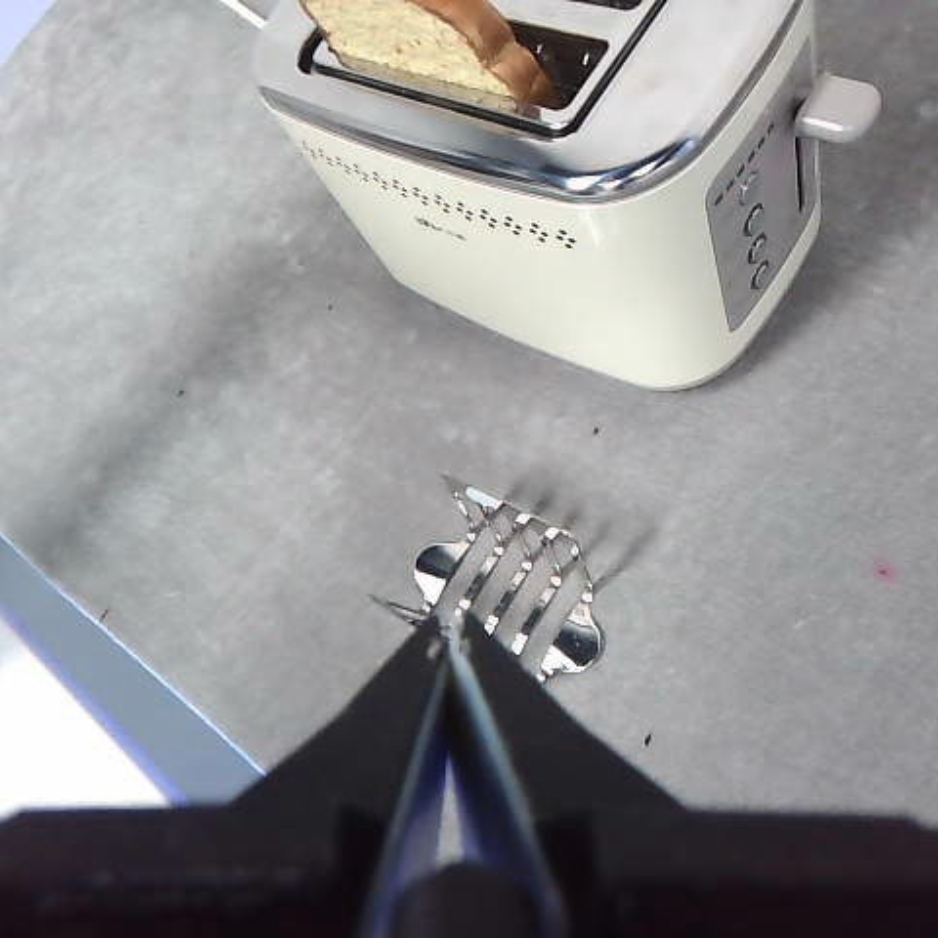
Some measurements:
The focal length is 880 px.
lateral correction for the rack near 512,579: right
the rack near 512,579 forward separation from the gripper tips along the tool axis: 30.8 cm
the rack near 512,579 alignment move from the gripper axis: right: 3.2 cm / down: 15.2 cm
